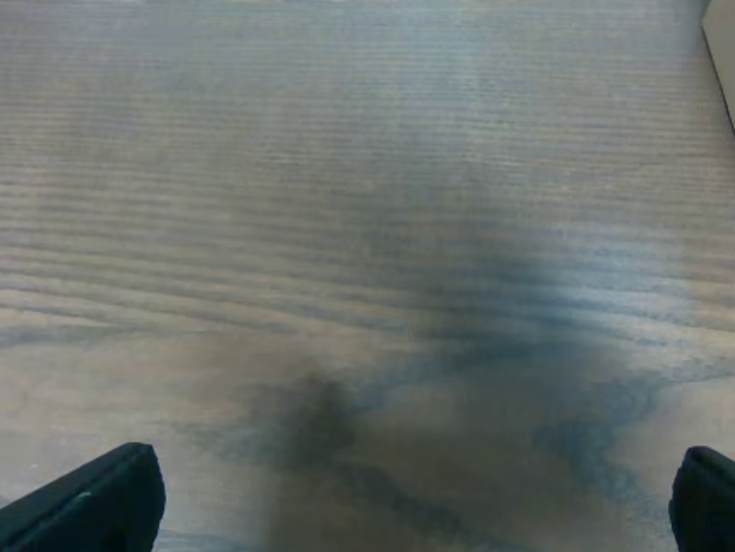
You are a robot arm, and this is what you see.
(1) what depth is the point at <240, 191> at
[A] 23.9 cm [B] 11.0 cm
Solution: [A]
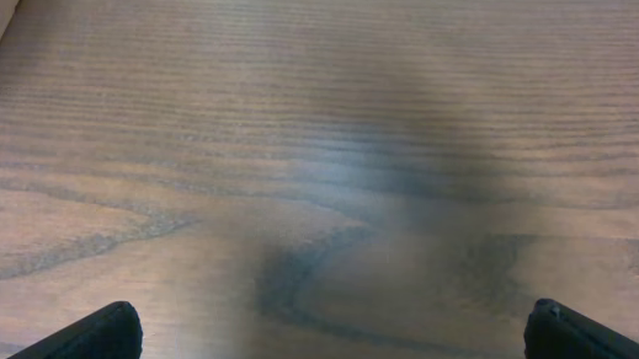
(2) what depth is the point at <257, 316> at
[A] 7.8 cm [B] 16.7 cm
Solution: [B]
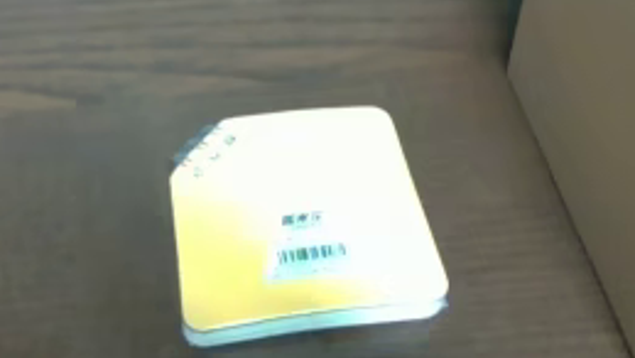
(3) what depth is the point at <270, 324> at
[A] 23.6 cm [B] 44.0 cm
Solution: [A]
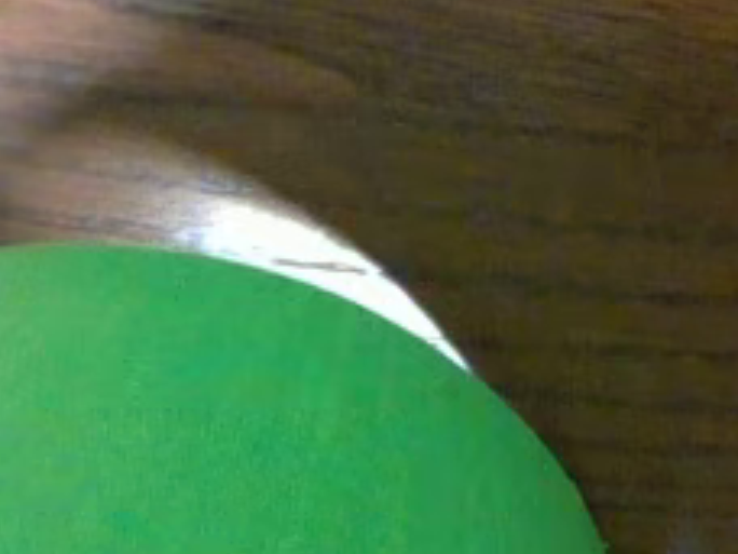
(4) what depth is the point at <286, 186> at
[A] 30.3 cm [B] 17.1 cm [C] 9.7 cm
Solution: [C]
